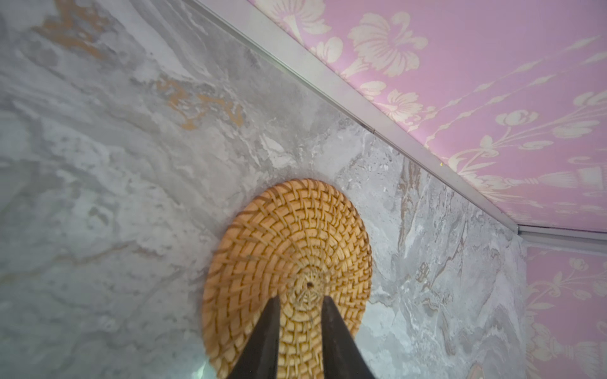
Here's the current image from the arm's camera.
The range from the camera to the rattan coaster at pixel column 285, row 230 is 11.1 cm.
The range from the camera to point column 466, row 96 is 16.0 cm.
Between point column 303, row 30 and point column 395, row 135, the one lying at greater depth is point column 395, row 135.
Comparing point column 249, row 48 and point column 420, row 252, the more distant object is point column 420, row 252.
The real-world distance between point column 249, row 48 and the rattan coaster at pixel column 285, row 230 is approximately 8.9 cm.
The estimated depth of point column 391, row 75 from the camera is 15.8 cm.
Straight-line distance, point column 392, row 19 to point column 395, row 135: 10.6 cm.
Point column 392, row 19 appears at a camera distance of 12.0 cm.
